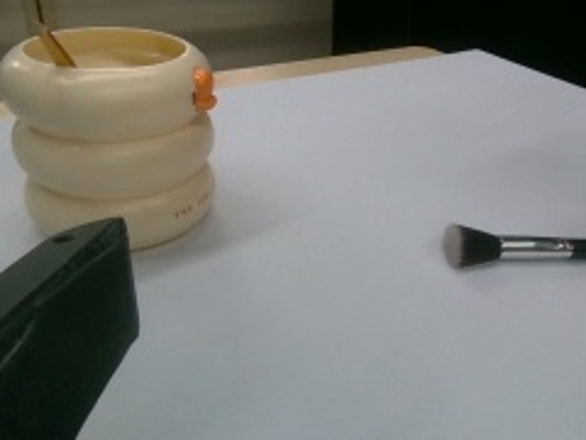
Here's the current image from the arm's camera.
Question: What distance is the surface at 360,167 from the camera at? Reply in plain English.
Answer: The surface at 360,167 is at a depth of 39.3 cm.

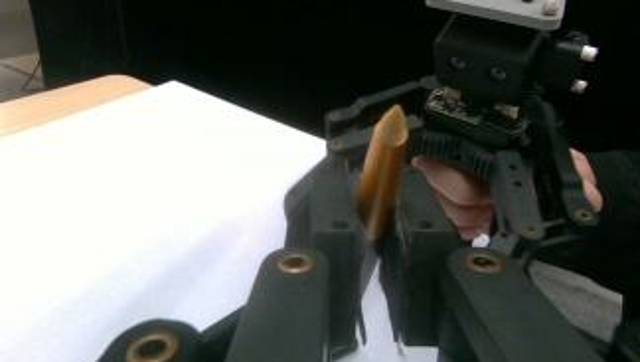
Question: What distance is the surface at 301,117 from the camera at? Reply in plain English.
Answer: The surface at 301,117 is at a depth of 121.6 cm.

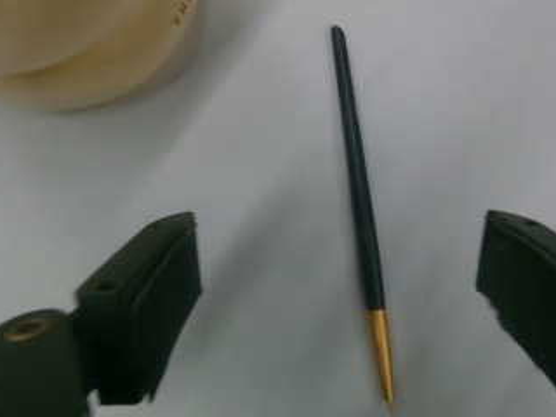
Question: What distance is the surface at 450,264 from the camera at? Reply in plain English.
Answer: The surface at 450,264 is at a depth of 14.6 cm.

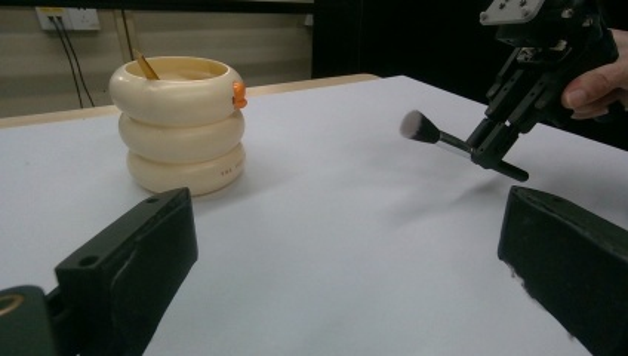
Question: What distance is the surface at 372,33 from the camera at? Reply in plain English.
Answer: The surface at 372,33 is at a depth of 147.7 cm.

